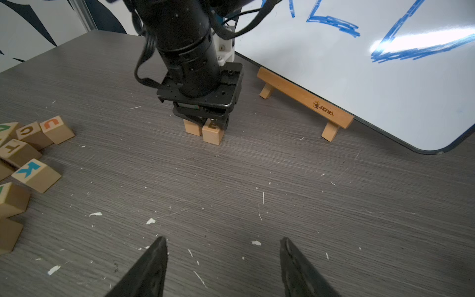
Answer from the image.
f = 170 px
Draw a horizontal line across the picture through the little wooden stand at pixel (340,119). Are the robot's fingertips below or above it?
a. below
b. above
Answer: a. below
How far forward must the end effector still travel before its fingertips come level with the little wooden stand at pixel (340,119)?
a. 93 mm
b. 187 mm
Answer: b. 187 mm
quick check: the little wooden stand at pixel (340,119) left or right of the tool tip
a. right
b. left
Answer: a. right
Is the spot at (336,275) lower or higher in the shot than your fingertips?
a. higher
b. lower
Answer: b. lower
